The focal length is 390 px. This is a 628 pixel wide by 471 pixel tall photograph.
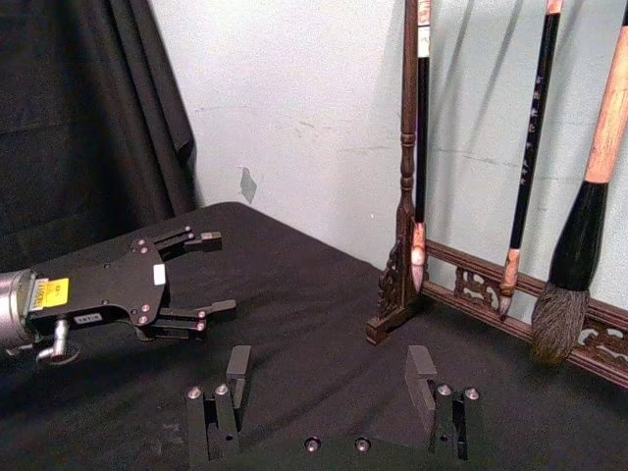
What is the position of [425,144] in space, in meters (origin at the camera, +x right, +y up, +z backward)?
(0.092, 0.074, -0.311)

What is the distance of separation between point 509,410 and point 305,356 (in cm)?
18.9

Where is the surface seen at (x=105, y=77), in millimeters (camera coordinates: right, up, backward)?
(-433, 333, -803)

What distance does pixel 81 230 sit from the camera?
864mm

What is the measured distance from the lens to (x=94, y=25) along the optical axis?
75.1 centimetres

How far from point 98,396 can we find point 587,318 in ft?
1.403

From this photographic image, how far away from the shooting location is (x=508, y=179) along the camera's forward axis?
0.342 meters

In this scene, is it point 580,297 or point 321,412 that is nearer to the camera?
point 580,297

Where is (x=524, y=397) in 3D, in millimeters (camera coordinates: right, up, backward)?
(180, -138, -325)

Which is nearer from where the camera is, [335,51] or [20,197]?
[335,51]

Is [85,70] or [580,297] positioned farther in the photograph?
[85,70]

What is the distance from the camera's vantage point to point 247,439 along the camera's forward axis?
1.044 feet

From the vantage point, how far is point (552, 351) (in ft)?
0.900

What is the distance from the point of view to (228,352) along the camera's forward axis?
0.412 m

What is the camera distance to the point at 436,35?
1.130ft

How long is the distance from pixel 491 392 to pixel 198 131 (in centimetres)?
74.6

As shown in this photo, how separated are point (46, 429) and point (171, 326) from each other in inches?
7.40

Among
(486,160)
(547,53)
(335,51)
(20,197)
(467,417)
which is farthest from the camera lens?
(20,197)

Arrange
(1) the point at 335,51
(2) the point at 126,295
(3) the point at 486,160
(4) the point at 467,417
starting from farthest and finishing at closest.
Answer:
(1) the point at 335,51 > (3) the point at 486,160 > (2) the point at 126,295 > (4) the point at 467,417

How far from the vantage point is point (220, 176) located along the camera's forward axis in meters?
0.841

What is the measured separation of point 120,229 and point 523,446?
0.912 m

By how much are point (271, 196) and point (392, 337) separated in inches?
14.80

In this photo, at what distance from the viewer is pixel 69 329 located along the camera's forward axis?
0.927 ft
